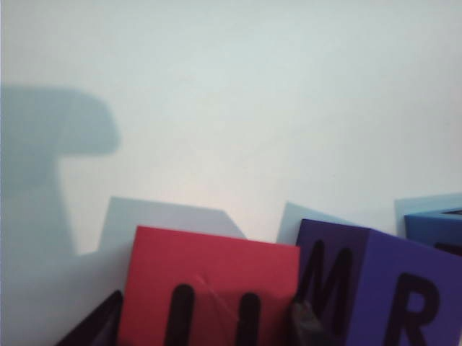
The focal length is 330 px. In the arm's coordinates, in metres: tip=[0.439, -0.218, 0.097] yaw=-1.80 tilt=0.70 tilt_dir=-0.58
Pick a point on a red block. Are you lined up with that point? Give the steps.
Red block: at (233, 285)
Where the gripper would land if lowered vertically: (202, 301)
Gap right in the image ≈ 0.009 m
Gap up in the image ≈ 0.005 m
Image right, in the arm's axes = (cos(yaw), sin(yaw)) = (cos(-1.80), sin(-1.80)) = (-0.227, -0.974)
Image up, in the arm's axes = (-sin(yaw), cos(yaw)) = (0.974, -0.227)
Move = gap right × image right + gap up × image up = 0.009 × (-0.227, -0.974) + 0.005 × (0.974, -0.227) = (0.003, -0.010) m
New position = tip + move = (0.439, -0.218) + (0.003, -0.010) = (0.442, -0.228) m
Distance to move = √(0.003² + (-0.010)²) = 0.010 m
Lined up (within 0.02 m)? 0.010 < 0.02, so yes
